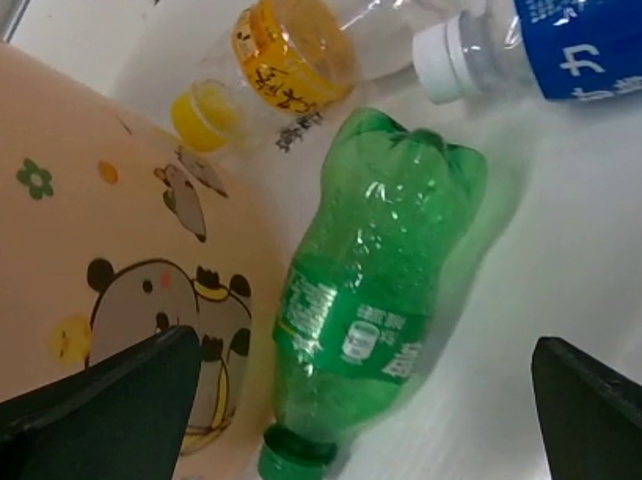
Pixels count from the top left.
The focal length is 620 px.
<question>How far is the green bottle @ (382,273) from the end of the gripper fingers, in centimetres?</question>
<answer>7.6</answer>
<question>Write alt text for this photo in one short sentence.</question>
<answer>Plastic bottles lie on a pale surface beside a container decorated with cartoon animals, with two dark gripper fingers in view.</answer>
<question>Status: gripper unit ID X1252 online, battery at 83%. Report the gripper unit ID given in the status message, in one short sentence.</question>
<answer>The gripper unit ID is X1252.</answer>
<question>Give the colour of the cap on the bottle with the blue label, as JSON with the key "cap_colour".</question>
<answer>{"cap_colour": "white"}</answer>
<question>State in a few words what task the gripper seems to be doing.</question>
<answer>Picking up a plastic bottle</answer>
